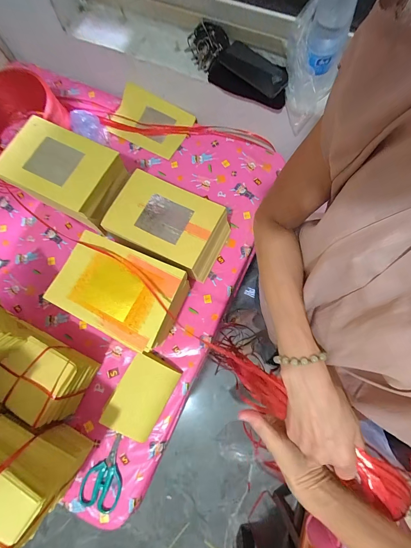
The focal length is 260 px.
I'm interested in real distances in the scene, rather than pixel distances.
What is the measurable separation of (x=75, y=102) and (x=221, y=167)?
517 millimetres

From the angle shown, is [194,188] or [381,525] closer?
[381,525]

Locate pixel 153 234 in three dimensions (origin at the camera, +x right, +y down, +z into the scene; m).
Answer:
(-0.116, -0.088, 0.580)

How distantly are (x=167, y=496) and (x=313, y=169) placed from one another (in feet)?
4.616

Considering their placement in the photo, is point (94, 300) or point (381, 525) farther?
point (94, 300)

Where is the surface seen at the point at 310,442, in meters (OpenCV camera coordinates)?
(0.116, 0.186, 0.289)

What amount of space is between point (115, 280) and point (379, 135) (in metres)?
0.455

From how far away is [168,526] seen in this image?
110.8 cm

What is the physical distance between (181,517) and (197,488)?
0.121 meters

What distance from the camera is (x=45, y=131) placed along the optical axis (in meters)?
0.596

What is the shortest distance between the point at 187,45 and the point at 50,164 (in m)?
0.455

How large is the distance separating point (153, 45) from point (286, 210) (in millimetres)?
666

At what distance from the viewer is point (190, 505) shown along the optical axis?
1136 millimetres

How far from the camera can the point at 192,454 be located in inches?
47.78

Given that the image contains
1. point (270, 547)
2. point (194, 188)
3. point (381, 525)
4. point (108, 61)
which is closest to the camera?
point (381, 525)

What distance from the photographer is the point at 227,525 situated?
110.6 centimetres

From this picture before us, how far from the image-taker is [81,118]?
718 millimetres

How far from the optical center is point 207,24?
617 millimetres

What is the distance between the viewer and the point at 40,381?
1.599 feet

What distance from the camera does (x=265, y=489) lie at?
44.81 inches

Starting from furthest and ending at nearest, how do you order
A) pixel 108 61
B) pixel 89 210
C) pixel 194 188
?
pixel 108 61 > pixel 194 188 > pixel 89 210

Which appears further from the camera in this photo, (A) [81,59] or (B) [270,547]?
(B) [270,547]

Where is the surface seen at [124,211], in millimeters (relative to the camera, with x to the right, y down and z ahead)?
(-181, -139, 581)
